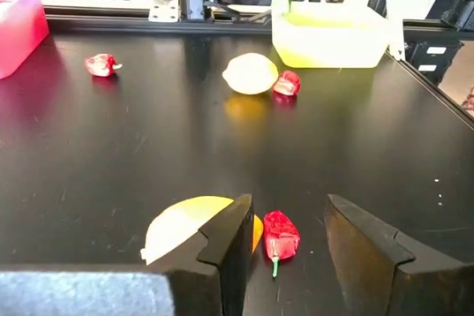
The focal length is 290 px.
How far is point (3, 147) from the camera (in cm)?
27.8
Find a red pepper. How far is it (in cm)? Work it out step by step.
Pixel: (281, 235)
Endpoints: (266, 245), (299, 239)
Span in the image = sqrt((299 - 266)**2 + (245 - 239)**2) = 34 px
True span ~ 2.5 cm
Distance = focal length * true span / span in the image = 290 * 2.5 / 34 = 21.3 cm
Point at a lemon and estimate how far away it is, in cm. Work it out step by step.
Pixel: (250, 74)
Endpoints: (234, 90), (267, 57)
Span in the image = sqrt((267 - 234)**2 + (90 - 57)**2) = 47 px
True span ~ 6.0 cm
Distance = focal length * true span / span in the image = 290 * 6.0 / 47 = 37.0 cm
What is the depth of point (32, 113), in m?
0.319
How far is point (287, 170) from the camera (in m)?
0.294
